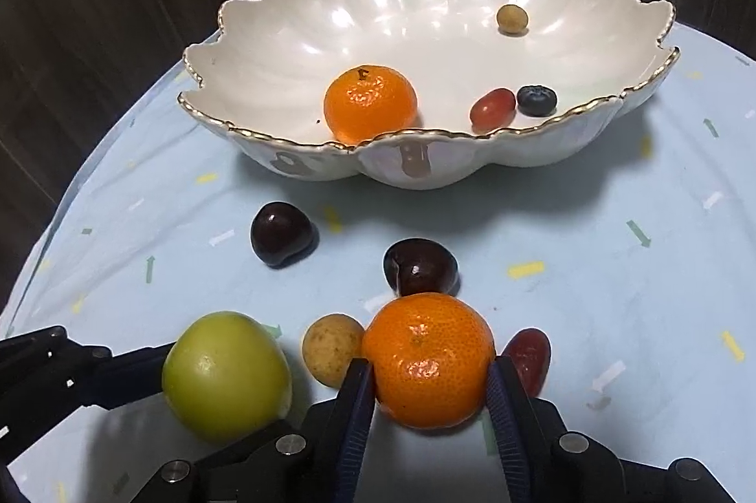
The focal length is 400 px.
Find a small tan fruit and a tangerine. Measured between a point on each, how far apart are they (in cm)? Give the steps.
Small tan fruit: at (333, 339), depth ≈ 13.4 cm
Tangerine: at (430, 348), depth ≈ 11.5 cm
Gap in the image plane ≈ 3.4 cm
Depth gap = 13.4 - 11.5 = 1.9 cm
Distance = √(gap in the image plane² + depth gap²) = √(3.4² + 1.9²) = 3.9 cm
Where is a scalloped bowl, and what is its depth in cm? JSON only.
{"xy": [415, 7], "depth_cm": 27.6}
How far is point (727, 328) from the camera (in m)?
0.135
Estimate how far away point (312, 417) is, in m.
0.091
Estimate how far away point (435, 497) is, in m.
0.122
